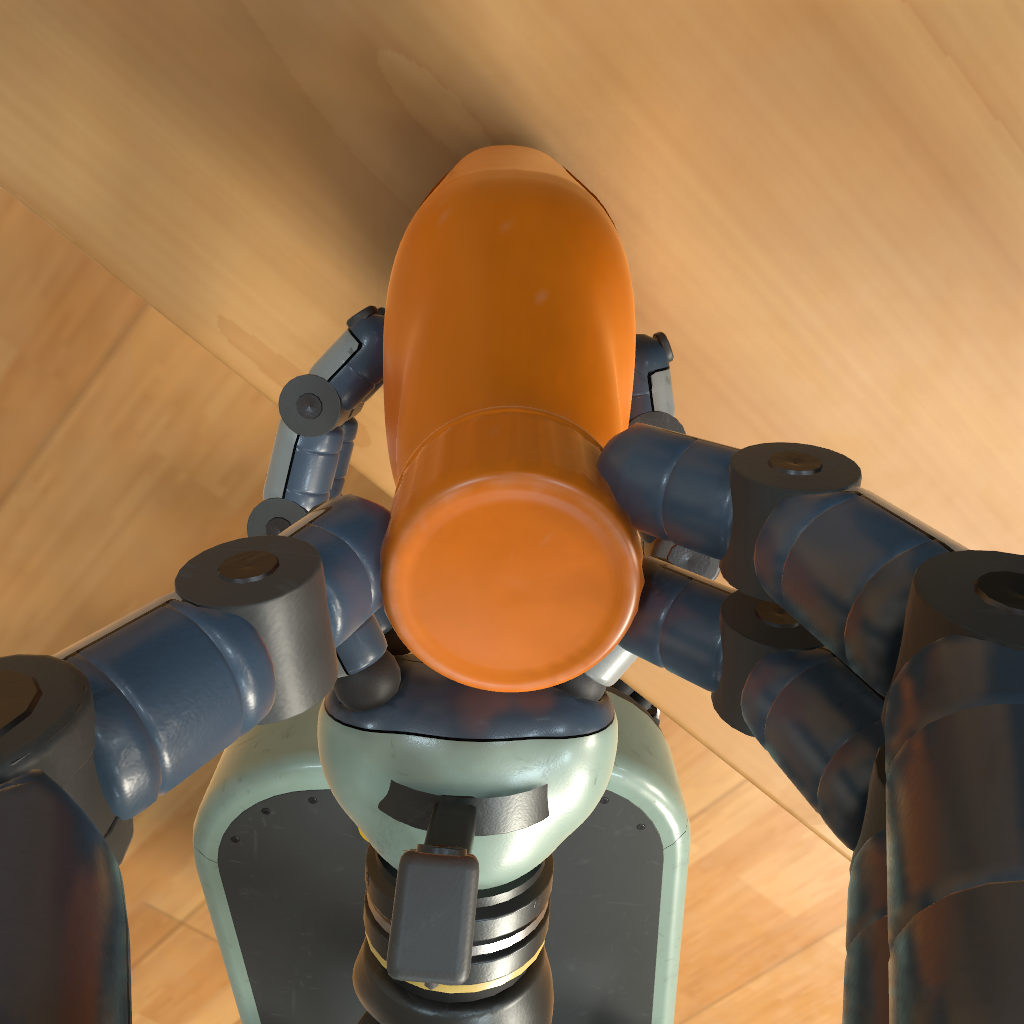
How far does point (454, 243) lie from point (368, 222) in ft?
0.611

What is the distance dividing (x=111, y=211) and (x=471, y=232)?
0.236m

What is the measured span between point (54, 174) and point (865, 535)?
0.351m

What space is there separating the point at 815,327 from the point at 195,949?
129.0cm

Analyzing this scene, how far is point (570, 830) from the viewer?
0.789 feet

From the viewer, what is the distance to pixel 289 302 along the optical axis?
34.5cm

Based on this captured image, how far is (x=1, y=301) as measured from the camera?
2.576ft

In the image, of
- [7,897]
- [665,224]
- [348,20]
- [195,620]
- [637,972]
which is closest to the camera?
[7,897]

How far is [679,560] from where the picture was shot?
225mm

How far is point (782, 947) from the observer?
122.6cm

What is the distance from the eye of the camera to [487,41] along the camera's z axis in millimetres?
303

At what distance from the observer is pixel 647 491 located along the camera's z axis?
111mm

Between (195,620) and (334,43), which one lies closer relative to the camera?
(195,620)

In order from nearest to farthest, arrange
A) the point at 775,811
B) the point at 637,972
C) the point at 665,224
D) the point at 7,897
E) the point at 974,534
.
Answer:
1. the point at 7,897
2. the point at 665,224
3. the point at 974,534
4. the point at 637,972
5. the point at 775,811

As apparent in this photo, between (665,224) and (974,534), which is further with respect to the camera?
(974,534)

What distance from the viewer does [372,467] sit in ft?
1.245

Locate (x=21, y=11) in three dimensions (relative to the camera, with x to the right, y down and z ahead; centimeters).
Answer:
(-18.1, -18.5, 29.7)

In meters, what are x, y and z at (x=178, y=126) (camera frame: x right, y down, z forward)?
(-0.130, -0.151, 0.315)

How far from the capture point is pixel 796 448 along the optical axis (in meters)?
0.108

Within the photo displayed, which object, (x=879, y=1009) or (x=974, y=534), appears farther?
(x=974, y=534)

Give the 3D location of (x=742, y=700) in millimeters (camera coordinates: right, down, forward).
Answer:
(31, 26, 109)

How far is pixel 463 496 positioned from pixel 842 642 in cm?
5.0

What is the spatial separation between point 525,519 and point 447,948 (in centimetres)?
11.1
